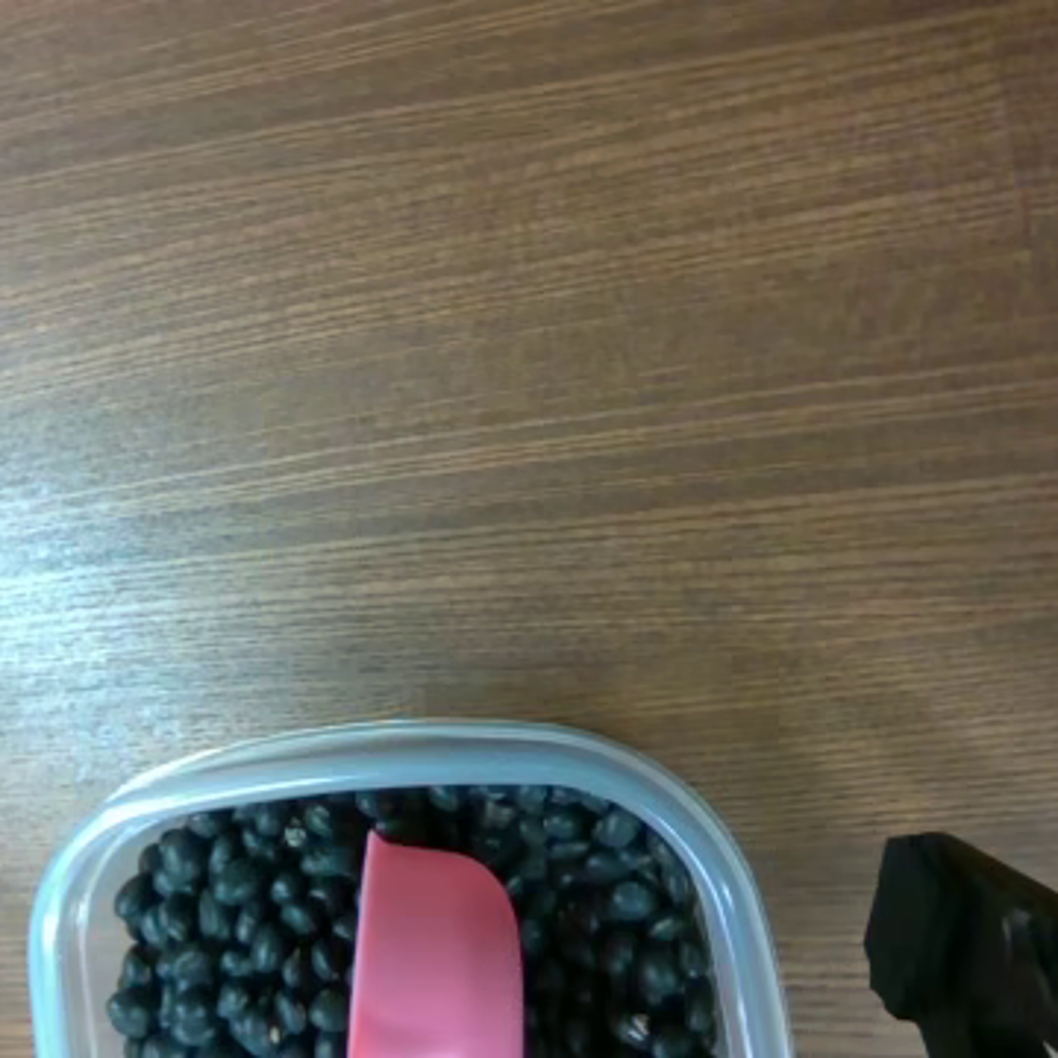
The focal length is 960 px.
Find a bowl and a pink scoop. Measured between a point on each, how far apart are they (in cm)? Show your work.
Bowl: at (386, 753), depth ≈ 19.9 cm
Pink scoop: at (439, 941), depth ≈ 19.3 cm
Difference across the image ≈ 3.9 cm
Depth difference = 19.9 − 19.3 = 0.6 cm
Straight-line distance = √(difference across the image² + depth difference²) = √(3.9² + 0.6²) = 3.9 cm
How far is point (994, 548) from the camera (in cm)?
23.3
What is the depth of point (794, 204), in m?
0.248
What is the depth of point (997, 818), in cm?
23.1
